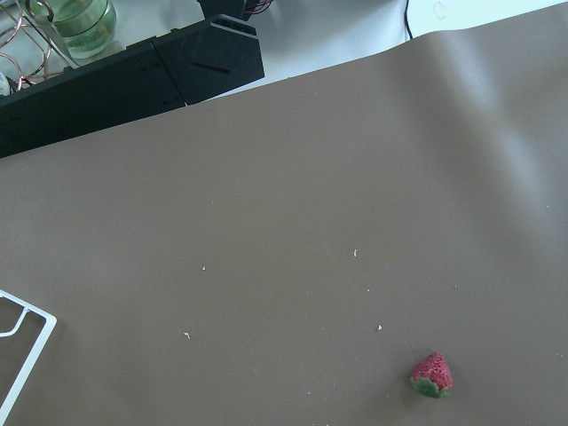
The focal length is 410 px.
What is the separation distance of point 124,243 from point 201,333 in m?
0.118

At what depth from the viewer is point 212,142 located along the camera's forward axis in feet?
1.414

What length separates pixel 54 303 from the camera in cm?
39.7

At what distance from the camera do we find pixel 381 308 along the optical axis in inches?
14.93

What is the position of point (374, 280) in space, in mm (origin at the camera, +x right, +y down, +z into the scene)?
(85, 61, 386)

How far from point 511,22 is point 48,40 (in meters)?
0.551

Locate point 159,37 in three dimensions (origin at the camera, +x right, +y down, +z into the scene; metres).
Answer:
(-0.124, -0.177, 0.410)

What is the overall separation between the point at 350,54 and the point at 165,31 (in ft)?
0.869

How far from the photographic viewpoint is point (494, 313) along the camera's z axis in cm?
37.3

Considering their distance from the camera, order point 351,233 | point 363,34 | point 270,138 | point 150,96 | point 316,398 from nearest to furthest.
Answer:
point 316,398 < point 351,233 < point 270,138 < point 150,96 < point 363,34

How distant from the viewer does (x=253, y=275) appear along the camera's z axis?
393 mm

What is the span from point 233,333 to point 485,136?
0.314 m

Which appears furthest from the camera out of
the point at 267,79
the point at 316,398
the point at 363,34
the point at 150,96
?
the point at 363,34

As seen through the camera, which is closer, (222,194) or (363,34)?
(222,194)

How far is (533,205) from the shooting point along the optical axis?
0.396 meters

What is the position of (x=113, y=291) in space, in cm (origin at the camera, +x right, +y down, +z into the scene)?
(-16.4, 7.3, 39.7)

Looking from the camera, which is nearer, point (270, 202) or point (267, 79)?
point (270, 202)

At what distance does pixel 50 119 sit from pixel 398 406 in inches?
17.68

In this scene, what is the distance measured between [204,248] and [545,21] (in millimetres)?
438

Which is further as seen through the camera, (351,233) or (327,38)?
(327,38)

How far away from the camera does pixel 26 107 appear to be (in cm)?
41.5

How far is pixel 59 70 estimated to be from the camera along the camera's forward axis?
55.8cm

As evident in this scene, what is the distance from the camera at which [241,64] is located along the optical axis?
19.08 inches
